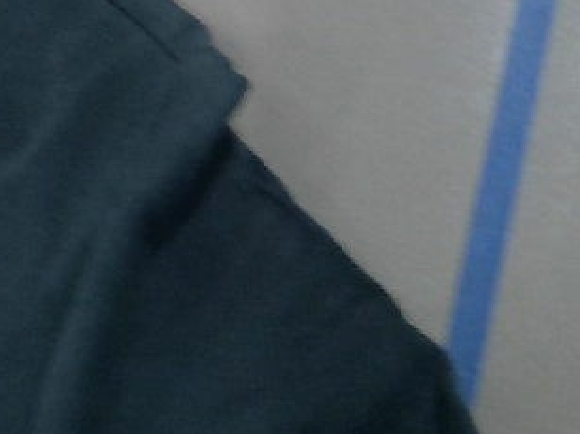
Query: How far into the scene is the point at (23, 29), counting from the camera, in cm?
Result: 26.0 cm
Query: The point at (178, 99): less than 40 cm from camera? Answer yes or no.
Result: Yes
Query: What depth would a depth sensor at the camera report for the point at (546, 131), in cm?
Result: 23.8 cm
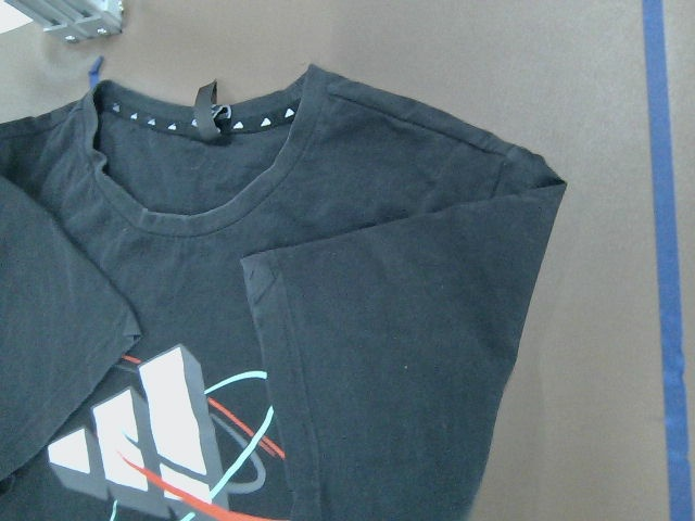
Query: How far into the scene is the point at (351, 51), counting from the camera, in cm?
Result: 34.2 cm
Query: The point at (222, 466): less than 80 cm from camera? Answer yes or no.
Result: Yes
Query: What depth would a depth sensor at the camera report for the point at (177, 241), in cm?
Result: 35.9 cm
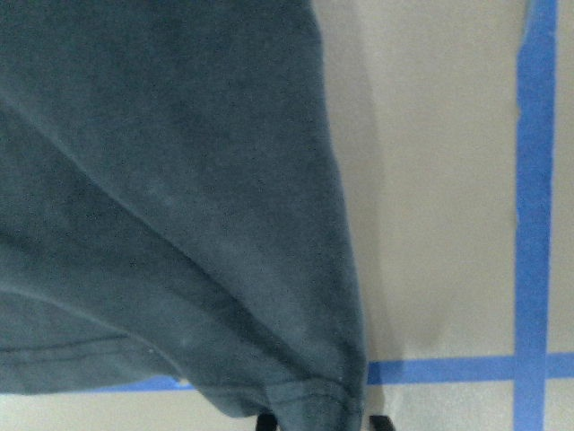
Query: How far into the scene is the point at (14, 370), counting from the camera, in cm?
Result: 16.0 cm
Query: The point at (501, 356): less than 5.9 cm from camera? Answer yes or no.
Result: No
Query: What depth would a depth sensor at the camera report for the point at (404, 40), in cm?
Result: 11.4 cm
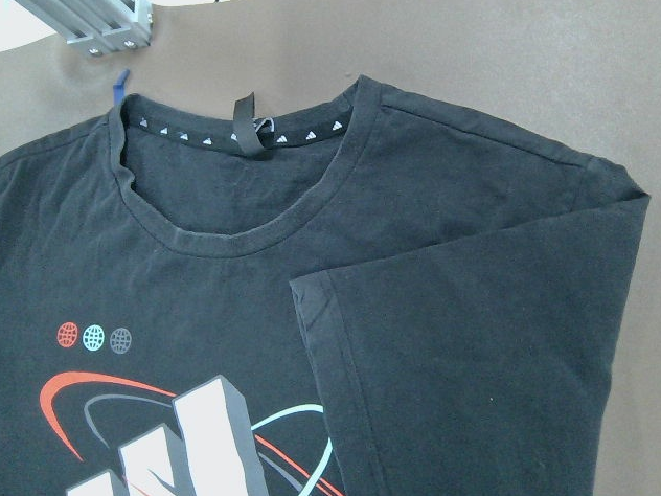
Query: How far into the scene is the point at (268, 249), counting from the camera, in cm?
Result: 31.4 cm
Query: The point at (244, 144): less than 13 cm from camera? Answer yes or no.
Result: No
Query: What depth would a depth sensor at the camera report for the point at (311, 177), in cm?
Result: 31.7 cm
